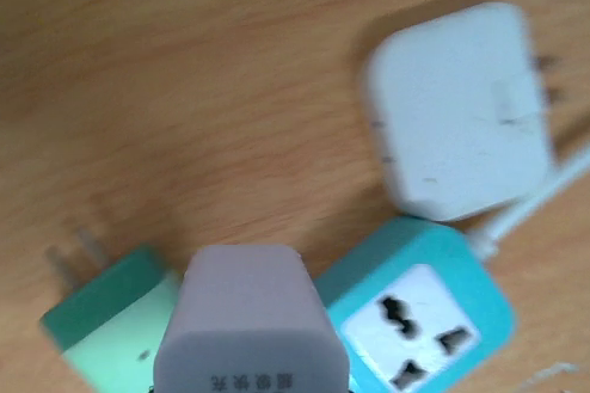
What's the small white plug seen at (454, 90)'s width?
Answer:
5.8cm
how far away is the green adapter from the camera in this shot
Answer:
14.4cm
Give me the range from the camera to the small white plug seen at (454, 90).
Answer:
15.1cm
